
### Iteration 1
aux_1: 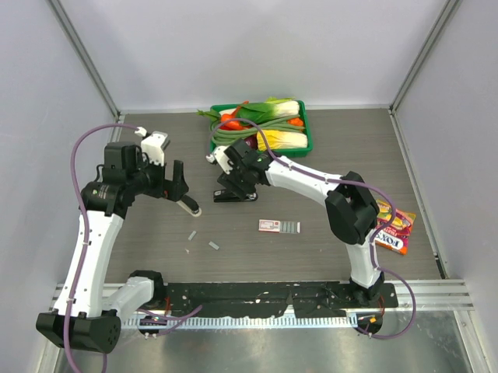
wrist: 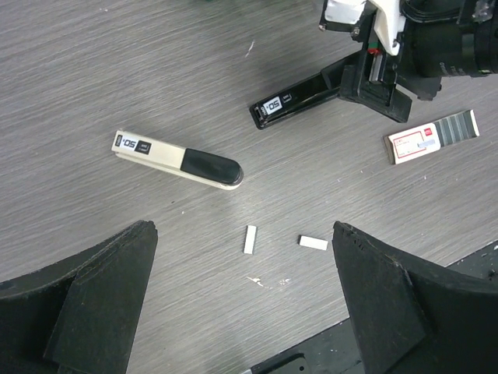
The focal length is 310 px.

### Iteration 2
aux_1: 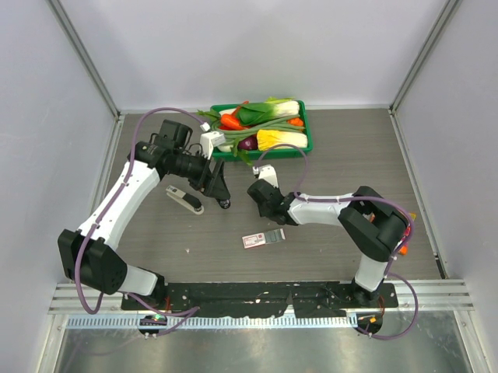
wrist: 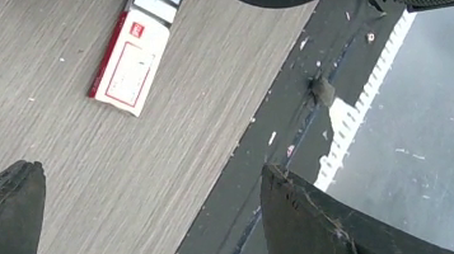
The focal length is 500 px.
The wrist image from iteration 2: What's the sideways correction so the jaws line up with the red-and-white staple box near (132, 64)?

left: 1.6 centimeters

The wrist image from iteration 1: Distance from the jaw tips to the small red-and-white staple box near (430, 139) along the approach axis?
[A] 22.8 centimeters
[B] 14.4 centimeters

[A] 22.8 centimeters

